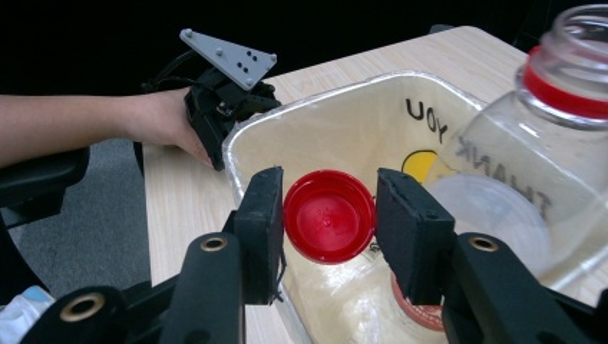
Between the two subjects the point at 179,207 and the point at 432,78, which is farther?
the point at 179,207

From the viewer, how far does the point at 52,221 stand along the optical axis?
1106 millimetres

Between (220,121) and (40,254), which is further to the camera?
(40,254)

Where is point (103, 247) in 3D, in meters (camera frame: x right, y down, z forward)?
(-0.661, 0.251, 1.025)

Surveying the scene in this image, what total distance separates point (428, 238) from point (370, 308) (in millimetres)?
200

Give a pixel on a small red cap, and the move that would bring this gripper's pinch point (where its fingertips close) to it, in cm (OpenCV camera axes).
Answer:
[330,215], offset (0.0, 0.8, -0.9)

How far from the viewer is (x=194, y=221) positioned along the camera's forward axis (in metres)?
0.326

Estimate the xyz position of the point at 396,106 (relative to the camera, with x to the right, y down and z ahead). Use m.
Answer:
(0.072, -0.050, 0.242)

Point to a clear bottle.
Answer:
(529,151)

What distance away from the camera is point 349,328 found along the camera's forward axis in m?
0.240

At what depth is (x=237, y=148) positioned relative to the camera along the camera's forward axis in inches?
7.59

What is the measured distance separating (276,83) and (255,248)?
448 millimetres

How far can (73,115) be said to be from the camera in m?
0.310

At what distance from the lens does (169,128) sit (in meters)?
0.325

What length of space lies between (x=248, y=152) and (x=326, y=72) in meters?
0.343

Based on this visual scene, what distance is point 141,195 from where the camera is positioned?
1.156 m

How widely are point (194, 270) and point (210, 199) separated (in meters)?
0.293

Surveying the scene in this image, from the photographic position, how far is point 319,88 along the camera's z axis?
47.6 centimetres
